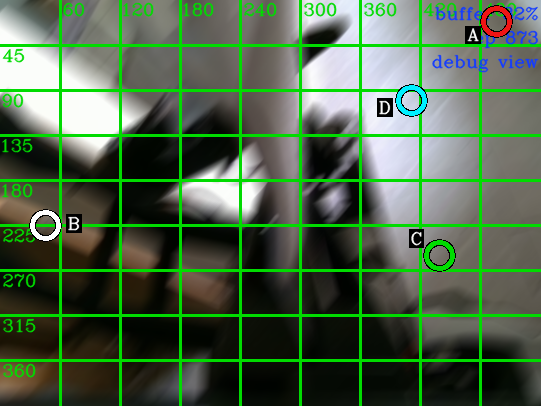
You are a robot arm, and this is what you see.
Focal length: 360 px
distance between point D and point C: 0.79 m.
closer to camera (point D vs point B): Point B.
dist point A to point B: 1.98 m.
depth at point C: 1.35 m.
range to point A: 1.65 m.
